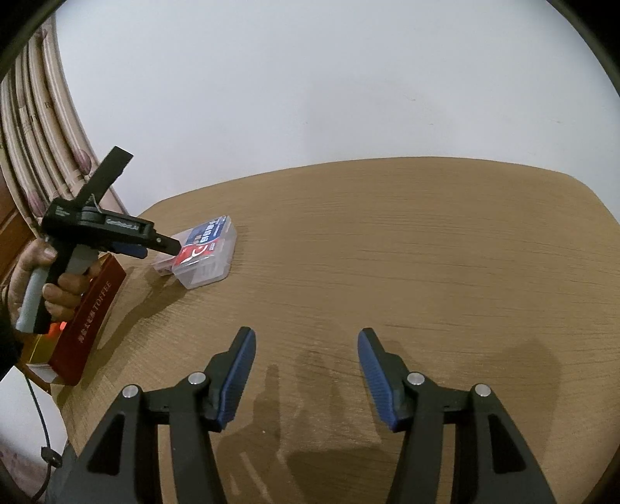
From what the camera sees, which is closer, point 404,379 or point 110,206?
point 404,379

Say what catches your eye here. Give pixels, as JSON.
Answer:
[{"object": "dark red toffee box", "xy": [92, 310]}, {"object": "curtain", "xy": [38, 147]}]

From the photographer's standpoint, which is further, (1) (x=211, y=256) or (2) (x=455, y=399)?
(1) (x=211, y=256)

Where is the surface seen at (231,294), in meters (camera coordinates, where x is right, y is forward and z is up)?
(-0.078, 0.234, -0.026)

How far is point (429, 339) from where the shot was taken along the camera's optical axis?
0.149 m

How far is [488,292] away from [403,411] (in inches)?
6.04

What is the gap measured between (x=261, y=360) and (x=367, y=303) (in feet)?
0.314

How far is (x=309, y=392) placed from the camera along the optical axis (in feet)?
0.477

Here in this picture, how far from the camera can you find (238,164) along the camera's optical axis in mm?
500

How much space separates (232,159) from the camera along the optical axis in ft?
1.618

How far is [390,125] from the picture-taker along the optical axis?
0.346 meters

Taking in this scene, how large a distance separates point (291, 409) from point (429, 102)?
45.7cm

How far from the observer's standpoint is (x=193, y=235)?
272mm

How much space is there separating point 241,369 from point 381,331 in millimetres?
111

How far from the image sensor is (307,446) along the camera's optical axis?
117 mm

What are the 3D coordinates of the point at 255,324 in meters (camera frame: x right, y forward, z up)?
(-0.045, 0.200, -0.048)

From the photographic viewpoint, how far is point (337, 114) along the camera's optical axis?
14.13 inches

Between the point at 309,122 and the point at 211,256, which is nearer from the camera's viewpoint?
the point at 211,256
